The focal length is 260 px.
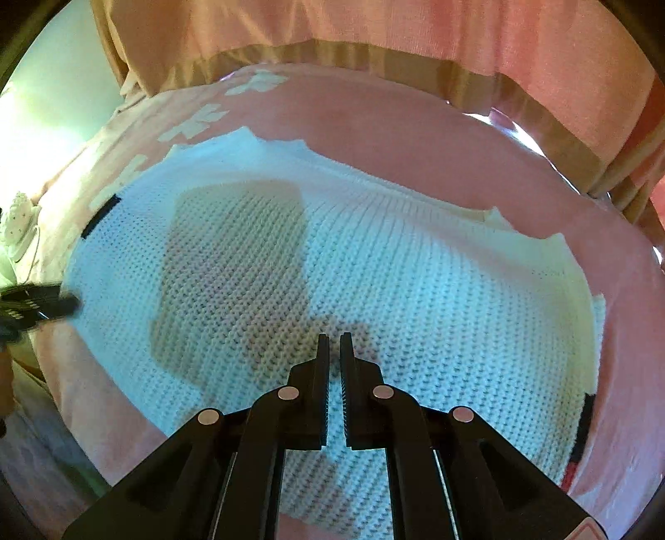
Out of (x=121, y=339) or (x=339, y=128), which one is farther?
(x=339, y=128)

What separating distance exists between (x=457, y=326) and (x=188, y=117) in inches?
17.86

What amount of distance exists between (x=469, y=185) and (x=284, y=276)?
198 mm

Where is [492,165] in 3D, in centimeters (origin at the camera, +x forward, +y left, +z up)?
(23.2, -18.7, 12.9)

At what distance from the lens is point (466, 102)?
0.272 metres

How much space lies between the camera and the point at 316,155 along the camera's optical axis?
228 millimetres

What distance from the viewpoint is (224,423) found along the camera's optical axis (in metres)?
0.067

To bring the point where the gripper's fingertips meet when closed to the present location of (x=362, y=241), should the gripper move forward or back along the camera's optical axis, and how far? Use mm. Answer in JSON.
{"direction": "forward", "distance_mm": 23}

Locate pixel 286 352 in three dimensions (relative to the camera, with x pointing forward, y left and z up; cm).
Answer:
(12.4, 2.3, -3.8)

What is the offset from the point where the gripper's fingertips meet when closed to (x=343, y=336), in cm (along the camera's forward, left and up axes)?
(-1.1, -0.5, 0.9)

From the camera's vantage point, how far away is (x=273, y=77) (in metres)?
0.348

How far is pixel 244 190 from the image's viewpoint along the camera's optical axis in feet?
0.566

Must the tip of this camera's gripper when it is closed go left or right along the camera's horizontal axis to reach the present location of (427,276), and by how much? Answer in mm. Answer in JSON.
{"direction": "right", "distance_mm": 55}

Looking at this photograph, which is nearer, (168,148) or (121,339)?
(121,339)

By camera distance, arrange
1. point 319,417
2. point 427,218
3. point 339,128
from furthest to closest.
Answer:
point 339,128, point 427,218, point 319,417

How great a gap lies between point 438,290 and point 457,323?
0.073 ft

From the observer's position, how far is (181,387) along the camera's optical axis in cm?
11.9

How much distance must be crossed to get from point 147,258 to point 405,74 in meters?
0.415

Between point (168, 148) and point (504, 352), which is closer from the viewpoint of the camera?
point (504, 352)

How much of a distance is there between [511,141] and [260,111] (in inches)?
14.20

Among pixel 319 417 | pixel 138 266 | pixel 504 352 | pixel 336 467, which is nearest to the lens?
pixel 319 417

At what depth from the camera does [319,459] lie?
0.099 m

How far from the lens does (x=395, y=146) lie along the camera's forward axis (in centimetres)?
23.9

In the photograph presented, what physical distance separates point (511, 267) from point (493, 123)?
29.0cm

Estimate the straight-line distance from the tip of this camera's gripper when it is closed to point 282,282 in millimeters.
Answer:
45

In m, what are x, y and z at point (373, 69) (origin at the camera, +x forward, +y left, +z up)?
(0.308, -0.068, 0.335)

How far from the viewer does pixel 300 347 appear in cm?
12.5
